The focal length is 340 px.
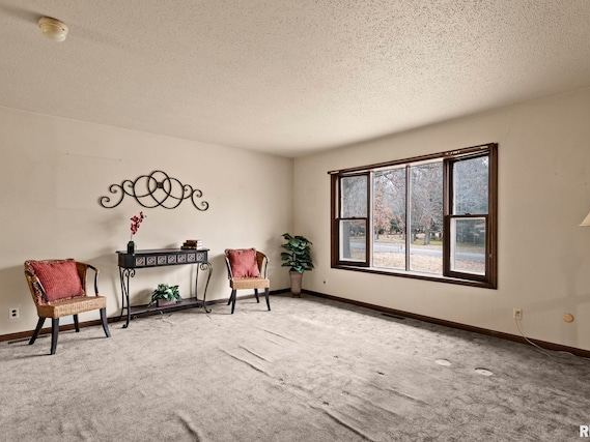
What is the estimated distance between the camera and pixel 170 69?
274 centimetres

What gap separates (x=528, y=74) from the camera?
2.75m

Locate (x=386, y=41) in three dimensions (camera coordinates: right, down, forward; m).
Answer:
(0.62, -1.22, 2.29)

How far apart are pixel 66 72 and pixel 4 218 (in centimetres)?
186

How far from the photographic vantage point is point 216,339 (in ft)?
11.5

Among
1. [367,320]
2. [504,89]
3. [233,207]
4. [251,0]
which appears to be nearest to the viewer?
[251,0]

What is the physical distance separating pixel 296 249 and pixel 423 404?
11.9 ft

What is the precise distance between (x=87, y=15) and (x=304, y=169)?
423 centimetres

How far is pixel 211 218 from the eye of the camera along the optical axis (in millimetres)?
5131

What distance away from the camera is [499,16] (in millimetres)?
2008

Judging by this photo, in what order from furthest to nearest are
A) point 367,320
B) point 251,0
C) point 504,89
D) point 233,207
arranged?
point 233,207
point 367,320
point 504,89
point 251,0

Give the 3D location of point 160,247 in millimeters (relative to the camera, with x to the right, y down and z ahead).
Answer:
(-1836, 368, 4624)

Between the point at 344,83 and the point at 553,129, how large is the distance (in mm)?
2070

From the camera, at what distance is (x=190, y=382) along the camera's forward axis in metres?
2.54

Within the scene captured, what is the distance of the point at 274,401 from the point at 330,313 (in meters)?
2.42

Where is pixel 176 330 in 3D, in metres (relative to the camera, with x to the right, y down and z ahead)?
(-1.33, 1.24, 3.82)

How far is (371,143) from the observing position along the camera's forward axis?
4929 mm

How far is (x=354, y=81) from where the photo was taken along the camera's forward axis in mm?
2906

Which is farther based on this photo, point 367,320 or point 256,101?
point 367,320

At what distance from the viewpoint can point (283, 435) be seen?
1890 millimetres

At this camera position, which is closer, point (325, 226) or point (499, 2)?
point (499, 2)

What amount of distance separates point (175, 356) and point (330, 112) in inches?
114

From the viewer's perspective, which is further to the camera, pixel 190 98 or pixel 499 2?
pixel 190 98
